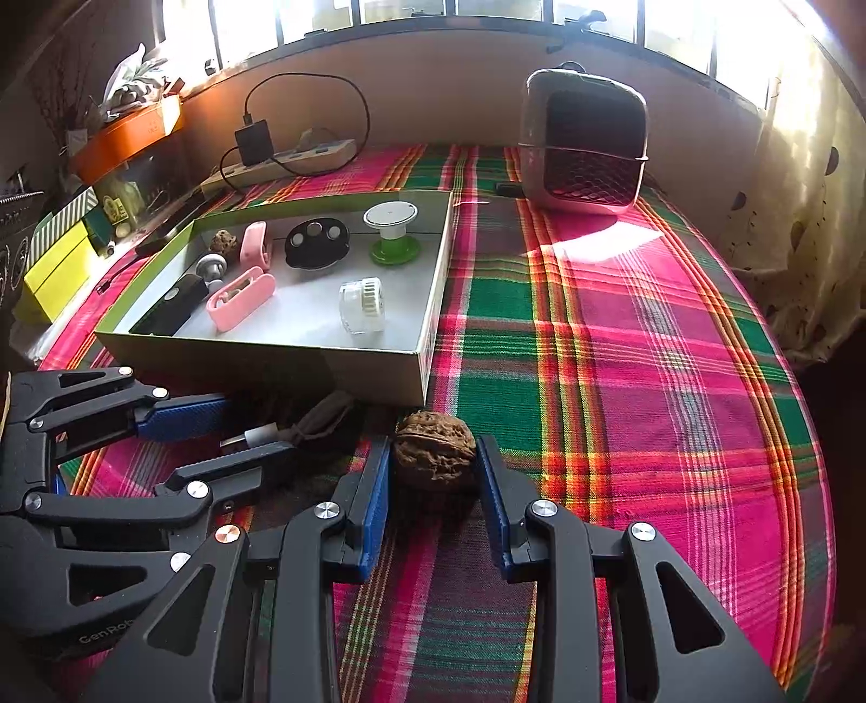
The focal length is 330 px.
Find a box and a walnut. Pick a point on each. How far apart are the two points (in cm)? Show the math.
Box: pixel (238, 359), depth ≈ 13.4 cm
Walnut: pixel (434, 445), depth ≈ 10.8 cm
Gap in the image plane ≈ 9.3 cm
Depth gap = 13.4 − 10.8 = 2.6 cm
Straight-line distance = √(gap in the image plane² + depth gap²) = √(9.3² + 2.6²) = 9.7 cm
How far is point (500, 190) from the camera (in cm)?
28.9
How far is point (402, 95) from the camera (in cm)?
38.0
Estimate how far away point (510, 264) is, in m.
0.208
